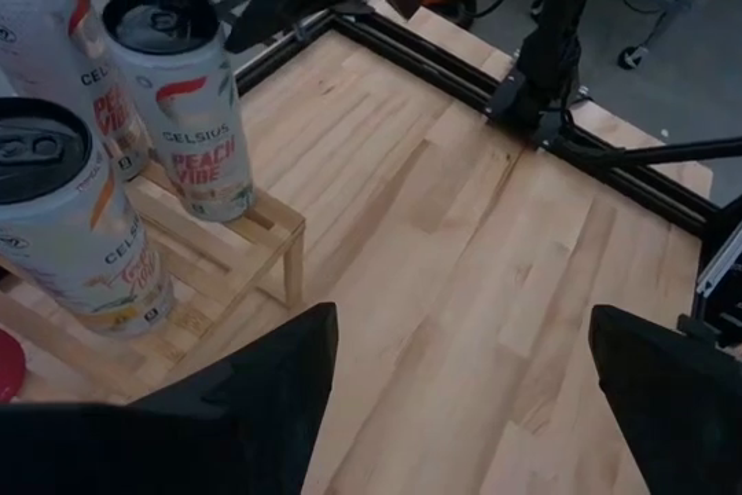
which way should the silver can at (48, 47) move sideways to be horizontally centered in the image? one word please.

right

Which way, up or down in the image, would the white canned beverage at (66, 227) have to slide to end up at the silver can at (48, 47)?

up

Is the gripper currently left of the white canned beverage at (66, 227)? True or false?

False.

